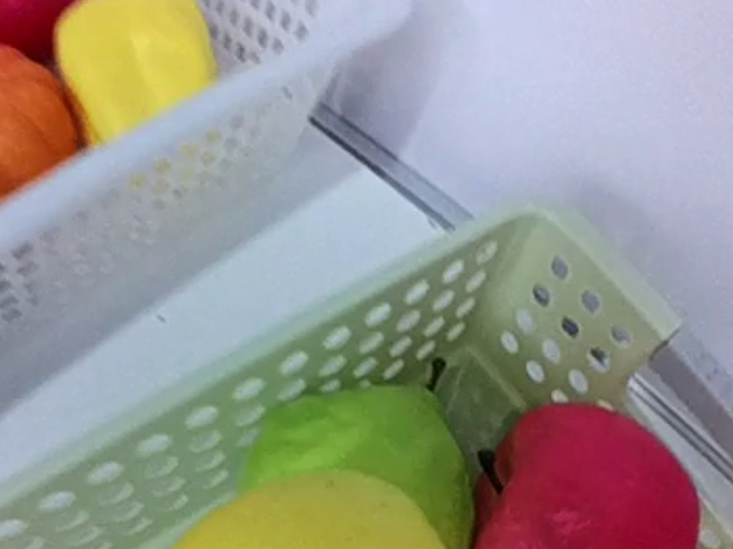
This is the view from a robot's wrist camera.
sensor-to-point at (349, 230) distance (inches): 12.3
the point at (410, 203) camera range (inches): 12.9
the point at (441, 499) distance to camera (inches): 7.3
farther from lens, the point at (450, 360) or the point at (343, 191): point at (343, 191)
